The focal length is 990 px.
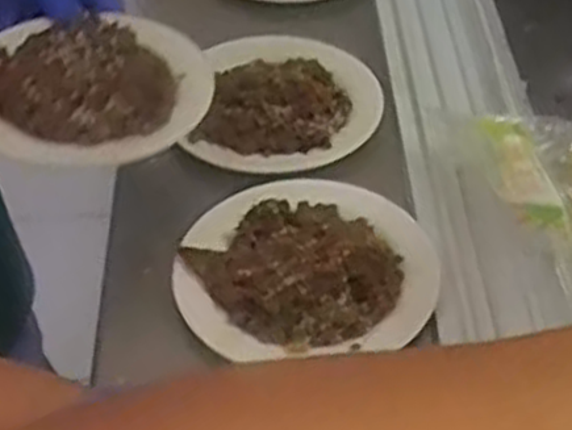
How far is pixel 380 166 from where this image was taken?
642 mm

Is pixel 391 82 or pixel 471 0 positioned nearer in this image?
pixel 391 82

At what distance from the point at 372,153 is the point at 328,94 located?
5.2 centimetres

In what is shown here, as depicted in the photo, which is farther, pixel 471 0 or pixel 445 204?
pixel 471 0

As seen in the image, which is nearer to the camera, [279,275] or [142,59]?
[279,275]

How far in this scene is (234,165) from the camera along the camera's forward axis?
62.8 cm

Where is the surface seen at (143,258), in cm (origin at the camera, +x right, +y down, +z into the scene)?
(-8.2, 2.5, 57.5)

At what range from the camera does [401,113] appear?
675 mm

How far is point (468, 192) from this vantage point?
598mm

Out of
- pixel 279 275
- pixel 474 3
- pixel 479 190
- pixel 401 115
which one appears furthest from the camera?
pixel 474 3

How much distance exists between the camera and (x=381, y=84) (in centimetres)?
69.5

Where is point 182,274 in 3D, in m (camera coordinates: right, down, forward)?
(-0.059, 0.034, 0.565)

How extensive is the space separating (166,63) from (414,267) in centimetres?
19.7

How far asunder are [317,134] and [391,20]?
6.50 inches

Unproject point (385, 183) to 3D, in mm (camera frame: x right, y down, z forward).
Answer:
(64, -20, 629)

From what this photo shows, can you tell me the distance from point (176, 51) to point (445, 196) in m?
0.191

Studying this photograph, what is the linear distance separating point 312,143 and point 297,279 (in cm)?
13.8

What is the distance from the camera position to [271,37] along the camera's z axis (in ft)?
2.379

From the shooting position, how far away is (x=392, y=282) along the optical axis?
21.72 inches

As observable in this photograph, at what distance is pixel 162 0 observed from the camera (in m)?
0.837

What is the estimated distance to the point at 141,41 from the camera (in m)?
0.615

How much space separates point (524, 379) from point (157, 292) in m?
0.312

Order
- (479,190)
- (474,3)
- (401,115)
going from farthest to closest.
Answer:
(474,3) → (401,115) → (479,190)
